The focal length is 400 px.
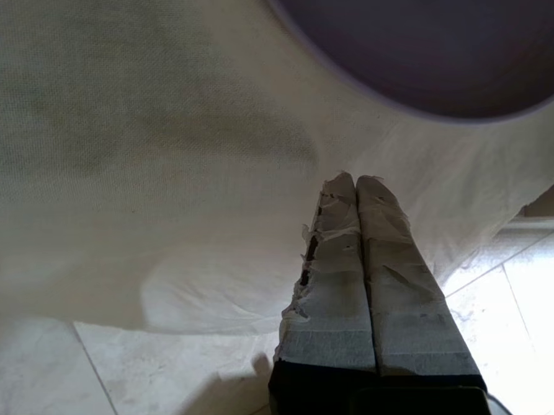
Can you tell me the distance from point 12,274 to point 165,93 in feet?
0.350

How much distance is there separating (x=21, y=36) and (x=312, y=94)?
0.375 ft

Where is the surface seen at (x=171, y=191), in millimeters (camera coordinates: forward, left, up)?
(191, 47, 7)

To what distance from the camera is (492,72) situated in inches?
7.52

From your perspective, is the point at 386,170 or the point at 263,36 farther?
the point at 386,170

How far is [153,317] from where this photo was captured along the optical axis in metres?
0.237

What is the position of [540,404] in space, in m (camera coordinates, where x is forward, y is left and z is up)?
(0.786, -0.563, -0.422)

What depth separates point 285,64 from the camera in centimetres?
17.8

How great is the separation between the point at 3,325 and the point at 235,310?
47.4 cm

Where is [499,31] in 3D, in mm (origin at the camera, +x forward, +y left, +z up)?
(194, -114, 90)

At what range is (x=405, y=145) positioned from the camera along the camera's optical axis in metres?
0.197

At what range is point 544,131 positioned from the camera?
0.214 meters

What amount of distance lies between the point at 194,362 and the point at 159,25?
0.548 m

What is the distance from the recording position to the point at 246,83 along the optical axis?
0.183m

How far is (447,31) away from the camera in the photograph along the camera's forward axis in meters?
0.190

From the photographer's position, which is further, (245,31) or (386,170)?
(386,170)

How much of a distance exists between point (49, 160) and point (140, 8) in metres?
0.072

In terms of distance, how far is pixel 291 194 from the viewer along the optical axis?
204 mm

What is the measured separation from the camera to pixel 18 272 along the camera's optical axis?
0.630 ft

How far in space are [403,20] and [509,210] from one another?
5.82 inches
